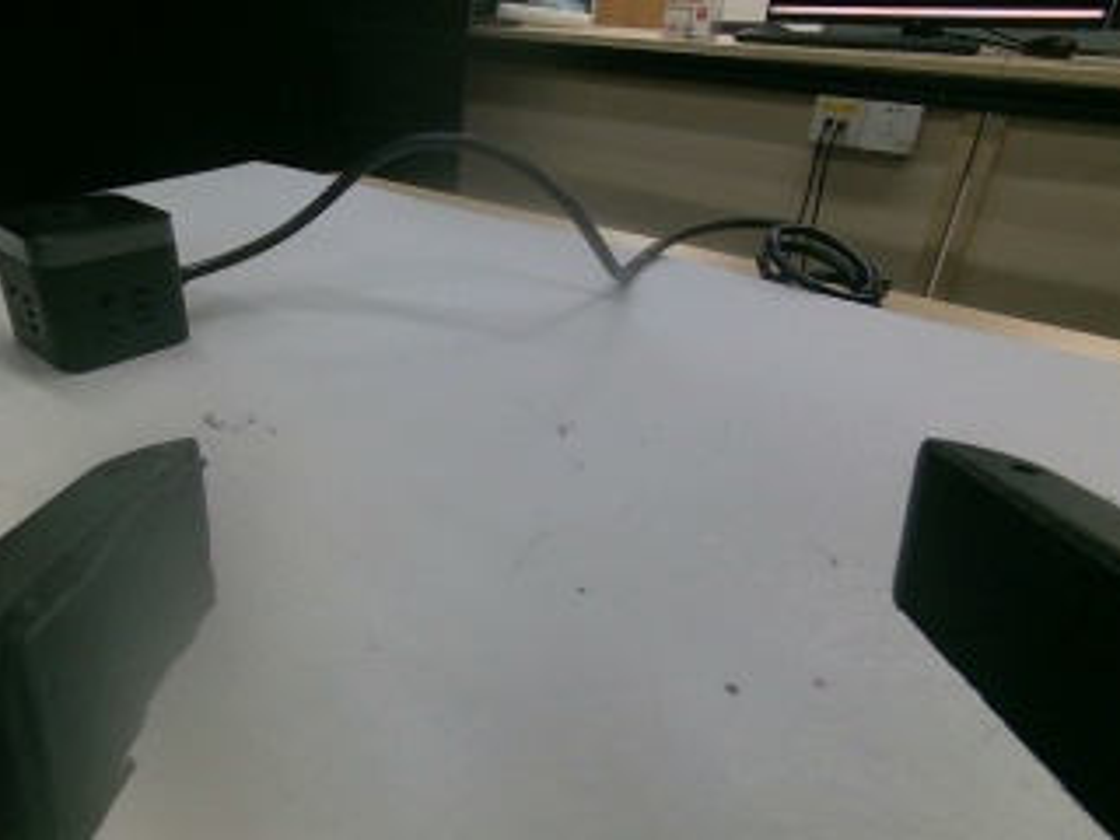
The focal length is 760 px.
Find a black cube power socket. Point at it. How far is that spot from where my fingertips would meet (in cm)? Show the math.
Where the fingertips would meet: at (545, 463), depth ≈ 11.2 cm
Black cube power socket: at (85, 278), depth ≈ 29.9 cm
Ahead = object depth - fingertip depth = 29.9 - 11.2 = 18.7 cm
Right of the fingertips ≈ -16.7 cm
Down from the fingertips ≈ -6.2 cm
Total distance = sqrt(ahead^2 + right^2 + down^2) = sqrt(18.7^2 + (-16.7)^2 + (-6.2)^2) = 25.8 cm
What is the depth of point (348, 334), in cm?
35.4
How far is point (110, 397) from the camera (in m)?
0.298
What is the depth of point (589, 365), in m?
0.332
